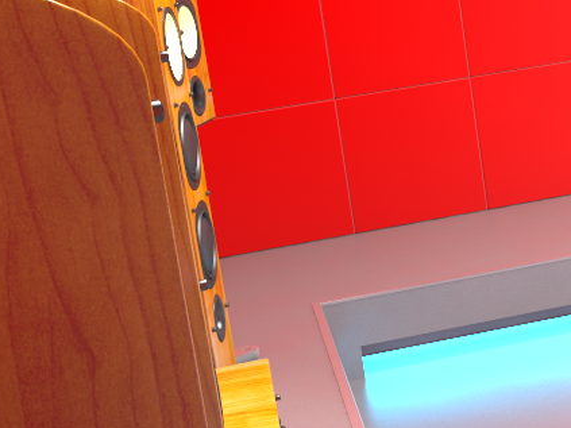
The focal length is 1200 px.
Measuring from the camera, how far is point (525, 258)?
3.69m

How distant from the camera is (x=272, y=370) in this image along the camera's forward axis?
10.2ft

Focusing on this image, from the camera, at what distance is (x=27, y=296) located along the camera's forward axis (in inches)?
18.1

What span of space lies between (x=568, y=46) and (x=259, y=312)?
62.3 inches

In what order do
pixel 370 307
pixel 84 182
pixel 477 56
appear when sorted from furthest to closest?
1. pixel 477 56
2. pixel 370 307
3. pixel 84 182

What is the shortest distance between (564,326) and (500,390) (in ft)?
1.72

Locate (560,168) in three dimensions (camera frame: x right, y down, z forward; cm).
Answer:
(102, -17, 439)

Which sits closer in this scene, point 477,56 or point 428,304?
point 428,304

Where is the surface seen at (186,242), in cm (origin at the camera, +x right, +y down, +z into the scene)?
(-8, 2, 98)

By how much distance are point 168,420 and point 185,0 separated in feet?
8.46

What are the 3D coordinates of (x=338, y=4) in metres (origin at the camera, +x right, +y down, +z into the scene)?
(0.18, -0.74, 4.22)

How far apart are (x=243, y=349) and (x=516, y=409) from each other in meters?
0.74

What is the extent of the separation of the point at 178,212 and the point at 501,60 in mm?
3471

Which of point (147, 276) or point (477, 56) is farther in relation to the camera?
point (477, 56)

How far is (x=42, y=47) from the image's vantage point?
17.7 inches

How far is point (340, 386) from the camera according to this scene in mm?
2898

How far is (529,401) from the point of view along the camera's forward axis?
324 centimetres

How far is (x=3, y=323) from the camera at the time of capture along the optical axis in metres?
0.46

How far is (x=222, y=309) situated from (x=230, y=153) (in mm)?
1734

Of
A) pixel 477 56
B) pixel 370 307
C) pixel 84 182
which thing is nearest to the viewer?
pixel 84 182

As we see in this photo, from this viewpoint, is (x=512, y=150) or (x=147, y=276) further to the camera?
(x=512, y=150)

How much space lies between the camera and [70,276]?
0.47 m

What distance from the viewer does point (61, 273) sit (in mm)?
464
